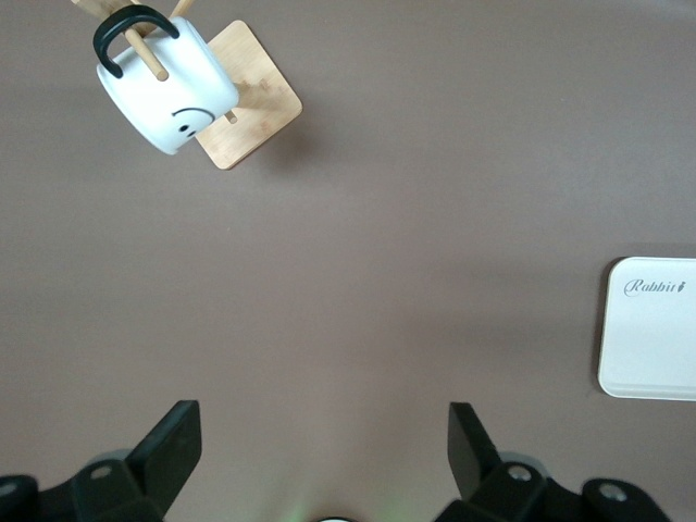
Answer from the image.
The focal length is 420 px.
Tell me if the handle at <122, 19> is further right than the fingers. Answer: No.
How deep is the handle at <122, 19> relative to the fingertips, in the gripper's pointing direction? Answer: 16.9 centimetres.
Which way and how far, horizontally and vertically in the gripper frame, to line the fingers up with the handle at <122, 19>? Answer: 16.1 centimetres left, 23.3 centimetres up.
